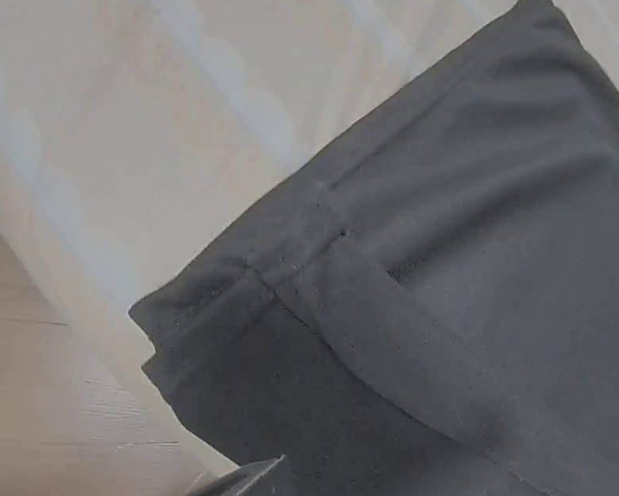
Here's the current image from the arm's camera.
I need to know which of the spot at pixel (x=480, y=13) and the spot at pixel (x=223, y=304) is farther from the camera. Answer in a sentence.
Of the two, the spot at pixel (x=480, y=13) and the spot at pixel (x=223, y=304), the farther is the spot at pixel (x=480, y=13).
what is distance of the spot at pixel (x=177, y=400) to the camera
Use m. Answer in a sentence.
The camera depth at the spot at pixel (x=177, y=400) is 0.135 metres.
Calculate the distance from the spot at pixel (x=325, y=389) to the spot at pixel (x=480, y=13). Use m. Answer in a sentence.
A straight line from the spot at pixel (x=325, y=389) to the spot at pixel (x=480, y=13) would be 0.221 metres long.
